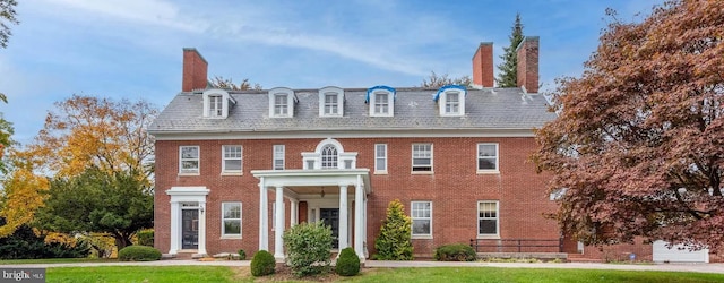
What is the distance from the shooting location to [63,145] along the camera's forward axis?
3244 centimetres

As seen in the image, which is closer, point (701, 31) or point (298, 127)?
point (701, 31)

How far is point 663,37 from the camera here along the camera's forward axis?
12945 mm

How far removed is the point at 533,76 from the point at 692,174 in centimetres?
1409

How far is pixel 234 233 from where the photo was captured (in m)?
24.6

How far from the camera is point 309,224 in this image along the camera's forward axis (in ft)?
59.1

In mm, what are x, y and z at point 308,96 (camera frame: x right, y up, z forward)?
(-2603, 2165, 26953)

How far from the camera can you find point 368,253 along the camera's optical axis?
940 inches

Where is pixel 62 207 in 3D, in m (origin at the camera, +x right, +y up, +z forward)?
(-13.86, -3.06, 25.77)

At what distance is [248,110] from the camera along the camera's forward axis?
26.1 m

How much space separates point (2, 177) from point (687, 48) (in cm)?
3392

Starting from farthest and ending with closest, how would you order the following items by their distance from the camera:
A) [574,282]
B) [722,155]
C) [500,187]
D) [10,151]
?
[10,151] > [500,187] > [574,282] > [722,155]

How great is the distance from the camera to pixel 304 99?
2678cm

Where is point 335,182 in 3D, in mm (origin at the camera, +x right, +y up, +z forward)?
(-906, -1407, 18953)

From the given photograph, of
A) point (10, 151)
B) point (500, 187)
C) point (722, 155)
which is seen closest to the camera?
point (722, 155)

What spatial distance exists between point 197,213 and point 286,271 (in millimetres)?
8368

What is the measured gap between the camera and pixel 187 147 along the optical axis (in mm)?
25078

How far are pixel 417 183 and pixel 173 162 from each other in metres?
11.0

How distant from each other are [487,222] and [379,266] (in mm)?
6960

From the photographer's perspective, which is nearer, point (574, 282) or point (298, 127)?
point (574, 282)

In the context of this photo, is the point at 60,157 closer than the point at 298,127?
No

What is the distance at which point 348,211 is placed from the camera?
24.0 m

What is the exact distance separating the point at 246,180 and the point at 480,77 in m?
12.5
